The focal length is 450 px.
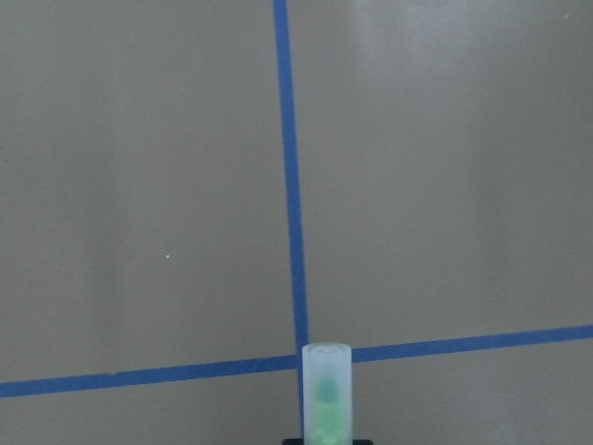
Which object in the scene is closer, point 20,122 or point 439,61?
point 20,122

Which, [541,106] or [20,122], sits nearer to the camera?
[20,122]

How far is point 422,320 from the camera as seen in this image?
13.41 inches

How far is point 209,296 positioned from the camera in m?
0.327

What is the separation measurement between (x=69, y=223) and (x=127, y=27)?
0.483 ft

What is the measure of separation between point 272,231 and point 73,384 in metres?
0.175

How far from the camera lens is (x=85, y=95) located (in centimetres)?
32.4

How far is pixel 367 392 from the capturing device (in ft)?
1.098

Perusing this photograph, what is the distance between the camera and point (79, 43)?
0.325 meters

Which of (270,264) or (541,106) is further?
(541,106)

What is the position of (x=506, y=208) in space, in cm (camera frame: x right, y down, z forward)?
(16.1, -1.1, 35.0)

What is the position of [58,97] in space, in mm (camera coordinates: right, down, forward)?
(-169, -89, 322)

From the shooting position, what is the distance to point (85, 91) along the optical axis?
12.77 inches

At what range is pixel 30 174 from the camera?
31.9 centimetres

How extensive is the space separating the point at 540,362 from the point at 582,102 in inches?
8.13

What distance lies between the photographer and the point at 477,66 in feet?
1.155

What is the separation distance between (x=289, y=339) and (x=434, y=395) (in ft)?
0.383

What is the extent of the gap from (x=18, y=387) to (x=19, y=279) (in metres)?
0.074

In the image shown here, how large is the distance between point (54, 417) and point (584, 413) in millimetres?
392

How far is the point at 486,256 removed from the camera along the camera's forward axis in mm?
347

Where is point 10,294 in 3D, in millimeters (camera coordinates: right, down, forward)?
(-198, 50, 314)
